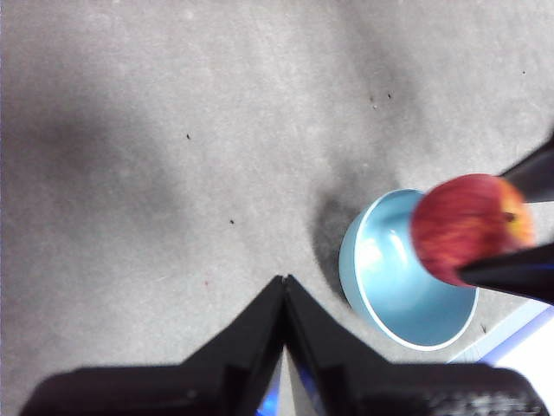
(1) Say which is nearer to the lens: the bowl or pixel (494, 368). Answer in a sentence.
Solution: Depth-wise, of the bowl and pixel (494, 368), the nearer is pixel (494, 368).
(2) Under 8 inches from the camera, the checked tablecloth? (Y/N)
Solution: I don't see the checked tablecloth anywhere in the frame.
